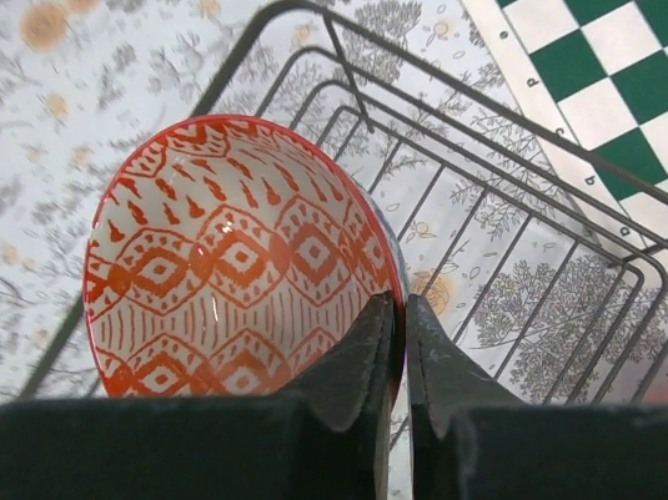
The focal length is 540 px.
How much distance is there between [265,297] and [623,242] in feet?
0.693

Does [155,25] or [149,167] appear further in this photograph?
[155,25]

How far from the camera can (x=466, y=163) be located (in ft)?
1.106

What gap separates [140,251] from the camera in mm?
198

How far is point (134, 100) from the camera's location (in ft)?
1.351

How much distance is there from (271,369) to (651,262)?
0.227 m

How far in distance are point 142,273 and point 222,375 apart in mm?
47

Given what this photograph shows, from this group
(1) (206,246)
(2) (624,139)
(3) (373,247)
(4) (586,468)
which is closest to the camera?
(4) (586,468)

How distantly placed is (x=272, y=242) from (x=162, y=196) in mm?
40

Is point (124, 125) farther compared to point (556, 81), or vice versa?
point (124, 125)

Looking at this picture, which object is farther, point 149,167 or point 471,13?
point 471,13

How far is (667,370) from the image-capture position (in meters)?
0.291

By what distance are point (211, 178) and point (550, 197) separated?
0.696ft

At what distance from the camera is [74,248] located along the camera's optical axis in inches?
16.32

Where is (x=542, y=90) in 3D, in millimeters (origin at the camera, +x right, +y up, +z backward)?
(132, 102, -324)

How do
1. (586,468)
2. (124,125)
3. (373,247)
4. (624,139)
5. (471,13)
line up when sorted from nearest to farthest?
(586,468), (373,247), (624,139), (471,13), (124,125)

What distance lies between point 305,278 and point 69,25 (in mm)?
352

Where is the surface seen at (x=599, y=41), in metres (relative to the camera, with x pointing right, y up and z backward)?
(0.168, 0.132, -0.316)

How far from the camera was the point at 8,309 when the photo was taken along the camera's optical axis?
426 millimetres

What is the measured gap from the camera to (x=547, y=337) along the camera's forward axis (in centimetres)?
31.3

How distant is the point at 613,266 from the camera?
0.995 ft

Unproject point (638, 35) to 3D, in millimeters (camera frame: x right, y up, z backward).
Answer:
(190, 135, -309)

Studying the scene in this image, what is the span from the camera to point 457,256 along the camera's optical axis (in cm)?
33.3
